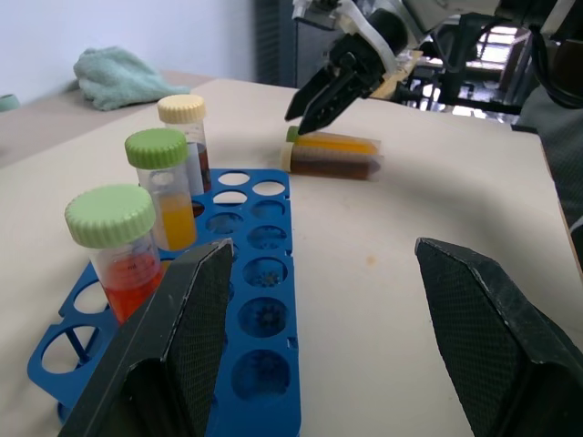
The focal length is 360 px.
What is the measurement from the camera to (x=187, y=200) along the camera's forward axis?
0.225 m

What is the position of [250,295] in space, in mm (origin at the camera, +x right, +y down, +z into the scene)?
(-23, 42, 205)

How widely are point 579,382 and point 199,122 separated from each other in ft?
0.858

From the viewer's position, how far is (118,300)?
16.4 cm

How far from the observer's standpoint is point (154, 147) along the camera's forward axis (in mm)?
193

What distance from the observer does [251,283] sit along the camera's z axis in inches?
8.75

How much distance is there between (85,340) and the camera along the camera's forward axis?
0.705 feet

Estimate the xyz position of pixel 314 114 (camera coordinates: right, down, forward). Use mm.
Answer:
(23, -109, 361)

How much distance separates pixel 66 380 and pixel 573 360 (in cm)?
19.0

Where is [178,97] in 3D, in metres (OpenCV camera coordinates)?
(-0.084, -0.093, 0.266)

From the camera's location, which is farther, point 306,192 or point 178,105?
point 306,192

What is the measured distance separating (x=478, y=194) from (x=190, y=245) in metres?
0.313

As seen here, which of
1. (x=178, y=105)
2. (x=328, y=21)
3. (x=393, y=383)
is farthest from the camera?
(x=328, y=21)

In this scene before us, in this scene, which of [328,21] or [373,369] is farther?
[328,21]

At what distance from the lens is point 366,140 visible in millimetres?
429

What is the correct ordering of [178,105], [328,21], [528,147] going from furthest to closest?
[528,147] → [328,21] → [178,105]

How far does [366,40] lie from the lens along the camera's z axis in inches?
12.83

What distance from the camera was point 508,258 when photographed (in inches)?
11.97

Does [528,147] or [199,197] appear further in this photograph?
[528,147]

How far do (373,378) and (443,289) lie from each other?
0.470 feet

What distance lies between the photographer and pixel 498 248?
1.030 feet

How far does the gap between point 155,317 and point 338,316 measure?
197 mm
